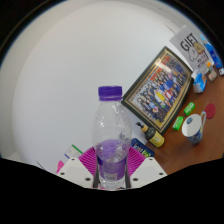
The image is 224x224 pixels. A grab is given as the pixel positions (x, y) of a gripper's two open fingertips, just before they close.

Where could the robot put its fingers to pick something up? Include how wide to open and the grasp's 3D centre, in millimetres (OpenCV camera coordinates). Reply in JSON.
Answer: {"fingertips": [[173, 123], [184, 123]], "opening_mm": 89, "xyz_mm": [377, 70, 387]}

